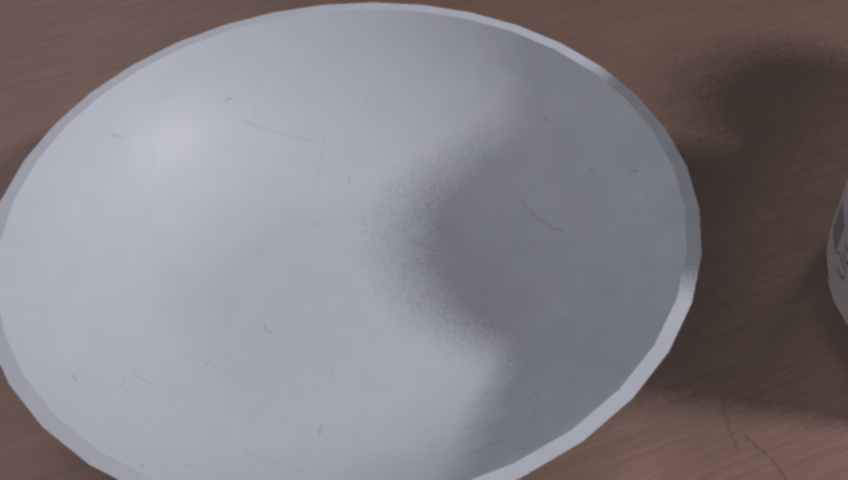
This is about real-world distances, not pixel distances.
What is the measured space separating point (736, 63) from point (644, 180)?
9.4 cm

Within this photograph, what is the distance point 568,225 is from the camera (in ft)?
0.865

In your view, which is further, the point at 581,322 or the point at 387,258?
the point at 387,258

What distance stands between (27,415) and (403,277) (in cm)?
9.3

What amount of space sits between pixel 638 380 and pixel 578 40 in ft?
0.524

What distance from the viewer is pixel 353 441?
23.2cm

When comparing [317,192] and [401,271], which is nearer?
[401,271]

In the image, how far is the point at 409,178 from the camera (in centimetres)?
28.7

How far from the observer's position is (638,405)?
241mm

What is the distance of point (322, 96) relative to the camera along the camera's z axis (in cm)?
29.2

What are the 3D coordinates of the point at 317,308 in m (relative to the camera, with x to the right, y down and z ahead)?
(-0.026, 0.016, 0.258)

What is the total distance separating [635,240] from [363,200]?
0.075 m

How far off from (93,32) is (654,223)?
20.0 cm

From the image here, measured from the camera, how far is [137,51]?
0.339 metres

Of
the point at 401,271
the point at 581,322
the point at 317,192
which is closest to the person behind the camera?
the point at 581,322

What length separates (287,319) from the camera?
0.256 metres

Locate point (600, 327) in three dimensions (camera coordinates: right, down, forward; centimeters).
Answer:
(3.9, 1.9, 23.7)

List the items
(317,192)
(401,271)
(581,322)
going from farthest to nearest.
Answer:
(317,192), (401,271), (581,322)

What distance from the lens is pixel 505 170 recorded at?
27.9 centimetres

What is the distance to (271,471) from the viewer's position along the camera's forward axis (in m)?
0.220

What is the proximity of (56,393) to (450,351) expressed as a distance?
0.283ft

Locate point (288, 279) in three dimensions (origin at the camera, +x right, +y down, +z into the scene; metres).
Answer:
(-0.033, 0.010, 0.265)
